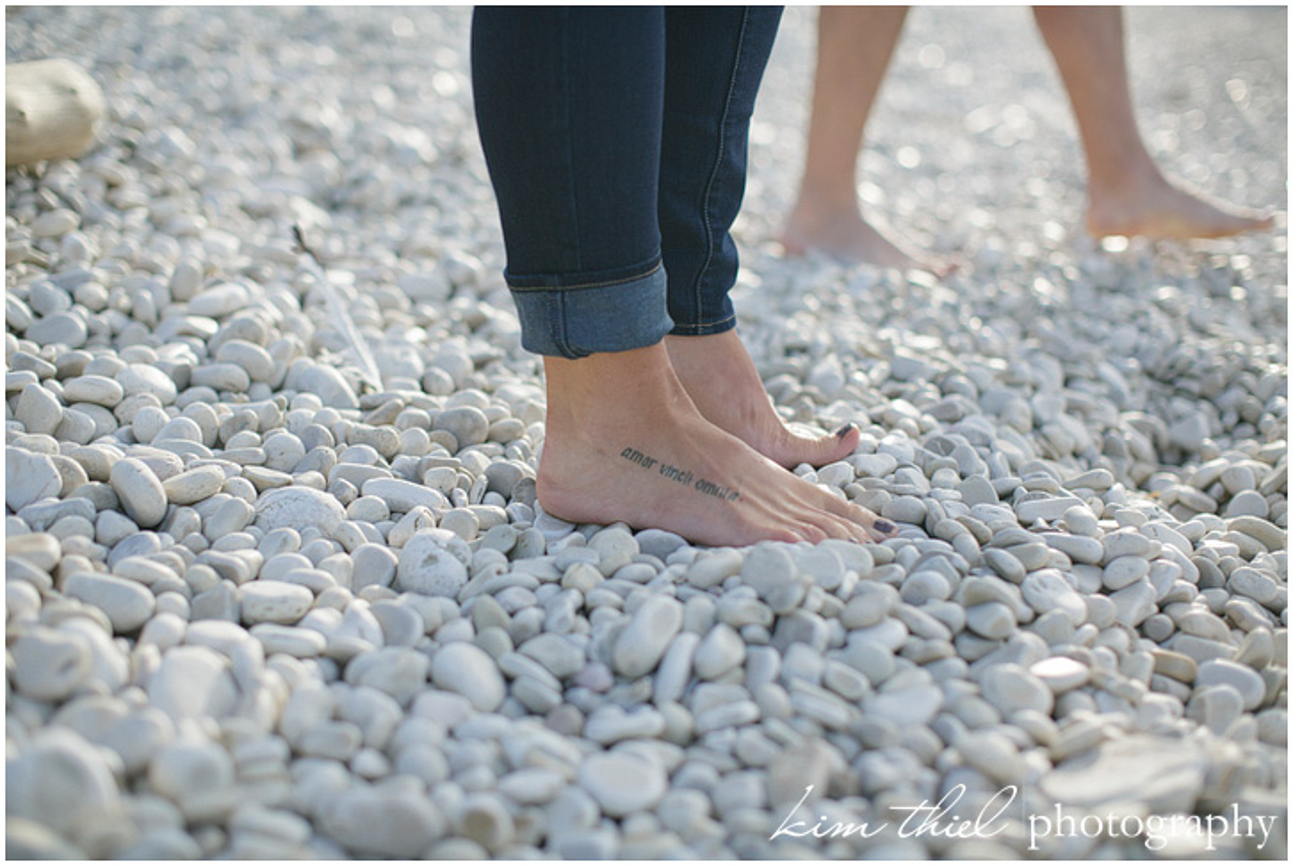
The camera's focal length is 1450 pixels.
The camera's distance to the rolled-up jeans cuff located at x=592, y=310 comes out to 0.994 meters.
